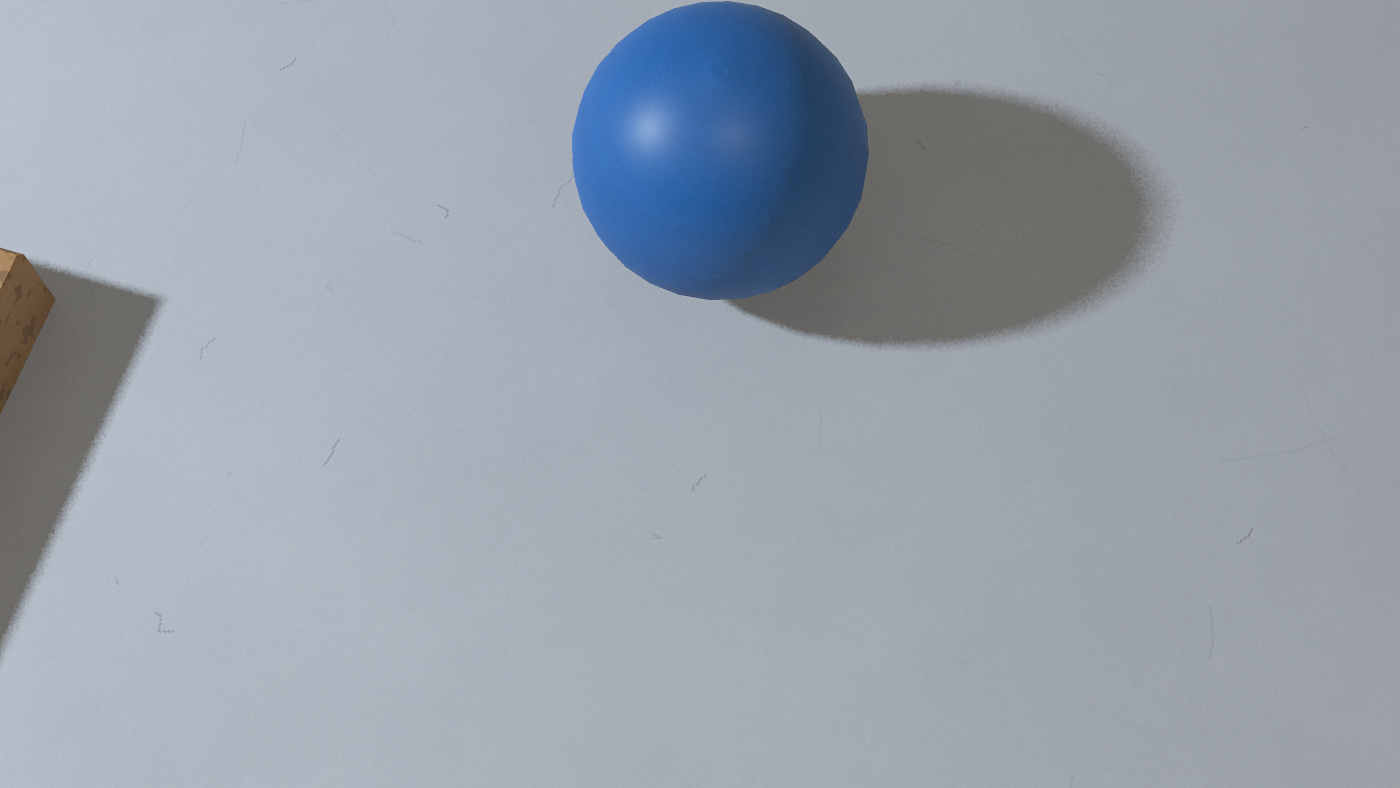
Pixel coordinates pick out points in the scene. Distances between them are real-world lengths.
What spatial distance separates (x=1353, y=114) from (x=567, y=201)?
6.51 inches

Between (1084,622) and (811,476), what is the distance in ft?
0.19

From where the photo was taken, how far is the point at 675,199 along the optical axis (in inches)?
13.93

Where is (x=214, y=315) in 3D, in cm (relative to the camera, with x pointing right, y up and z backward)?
(-9.8, 1.6, -39.7)

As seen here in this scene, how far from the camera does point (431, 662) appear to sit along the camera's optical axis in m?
0.37

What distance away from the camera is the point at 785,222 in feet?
1.17

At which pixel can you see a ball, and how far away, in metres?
[720,150], 0.350 metres

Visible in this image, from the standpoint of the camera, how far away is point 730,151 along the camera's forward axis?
1.148ft

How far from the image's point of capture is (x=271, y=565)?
376mm

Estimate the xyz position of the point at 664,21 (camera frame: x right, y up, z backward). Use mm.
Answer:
(-7, 69, -364)

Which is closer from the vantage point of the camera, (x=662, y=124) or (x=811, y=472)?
(x=662, y=124)

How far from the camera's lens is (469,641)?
37.0 cm

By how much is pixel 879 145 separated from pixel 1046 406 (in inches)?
2.62

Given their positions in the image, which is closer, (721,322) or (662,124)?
(662,124)

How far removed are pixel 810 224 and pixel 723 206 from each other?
1.8 centimetres

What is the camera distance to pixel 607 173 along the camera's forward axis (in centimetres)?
36.0

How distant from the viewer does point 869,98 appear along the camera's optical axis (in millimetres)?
416

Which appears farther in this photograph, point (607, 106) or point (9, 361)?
point (9, 361)
